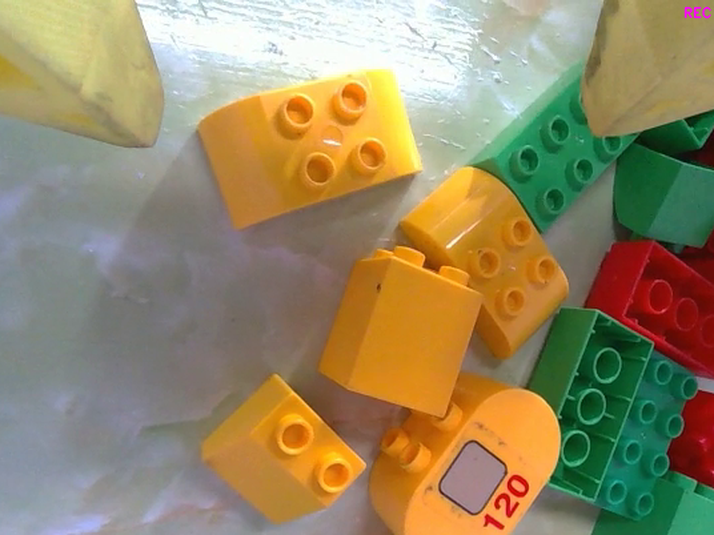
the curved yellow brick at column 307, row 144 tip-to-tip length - 60 mm
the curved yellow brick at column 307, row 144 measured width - 32 mm
